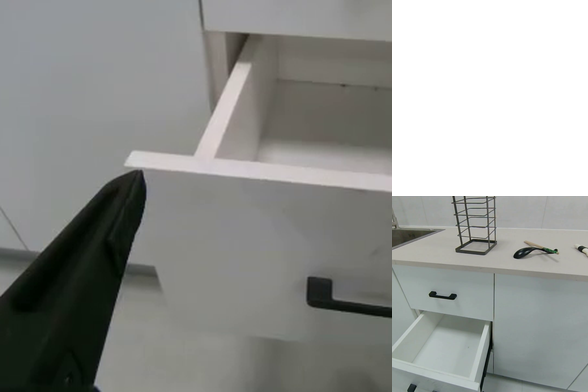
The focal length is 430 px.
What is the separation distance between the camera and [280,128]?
60.5 centimetres

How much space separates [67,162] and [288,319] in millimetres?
412

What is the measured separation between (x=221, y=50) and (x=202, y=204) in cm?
22.6

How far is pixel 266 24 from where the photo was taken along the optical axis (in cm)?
43.7

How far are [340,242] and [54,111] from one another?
436 millimetres

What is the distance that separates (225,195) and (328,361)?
53.3 centimetres

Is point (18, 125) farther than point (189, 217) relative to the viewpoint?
Yes

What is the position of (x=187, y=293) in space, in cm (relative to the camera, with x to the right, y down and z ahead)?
(-0.6, 9.0, 39.9)

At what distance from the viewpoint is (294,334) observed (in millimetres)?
404

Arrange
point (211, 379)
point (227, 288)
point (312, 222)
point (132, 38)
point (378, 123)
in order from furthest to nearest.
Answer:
1. point (211, 379)
2. point (378, 123)
3. point (132, 38)
4. point (227, 288)
5. point (312, 222)

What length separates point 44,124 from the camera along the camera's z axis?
620 mm

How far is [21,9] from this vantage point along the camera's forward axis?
516 mm

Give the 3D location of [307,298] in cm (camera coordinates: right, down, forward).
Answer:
(9.0, 8.3, 33.2)

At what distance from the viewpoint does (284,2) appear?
41.6 centimetres

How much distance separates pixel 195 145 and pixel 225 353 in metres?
0.390

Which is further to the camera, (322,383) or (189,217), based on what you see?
(322,383)

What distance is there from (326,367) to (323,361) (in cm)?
1.2

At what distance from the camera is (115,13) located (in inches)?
18.99

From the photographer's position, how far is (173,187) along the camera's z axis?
31.4 cm

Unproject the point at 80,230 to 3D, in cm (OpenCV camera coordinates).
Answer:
(-2.6, 0.8, 10.5)

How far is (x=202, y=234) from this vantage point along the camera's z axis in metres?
0.339

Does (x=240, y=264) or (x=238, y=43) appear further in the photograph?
(x=238, y=43)

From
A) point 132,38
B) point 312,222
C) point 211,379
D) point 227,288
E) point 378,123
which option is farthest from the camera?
point 211,379
